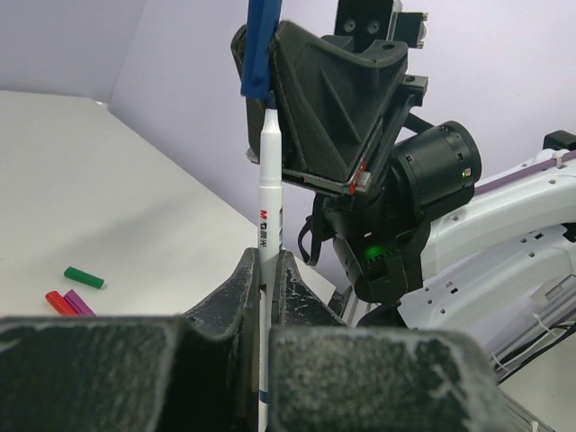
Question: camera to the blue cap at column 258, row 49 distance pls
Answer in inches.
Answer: 5.0 in

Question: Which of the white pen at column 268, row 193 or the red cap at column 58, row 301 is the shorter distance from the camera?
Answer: The white pen

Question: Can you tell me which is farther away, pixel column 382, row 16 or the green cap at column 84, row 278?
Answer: The green cap at column 84, row 278

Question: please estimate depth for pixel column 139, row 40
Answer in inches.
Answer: 30.7 in

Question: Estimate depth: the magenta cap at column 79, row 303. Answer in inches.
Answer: 14.6 in

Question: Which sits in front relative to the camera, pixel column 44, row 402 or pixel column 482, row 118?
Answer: Pixel column 44, row 402

